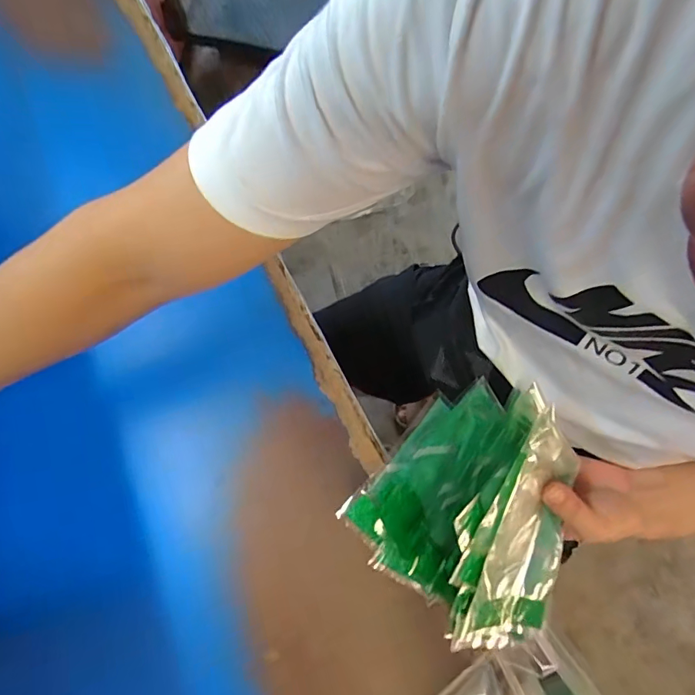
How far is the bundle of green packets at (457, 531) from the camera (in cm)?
35.6
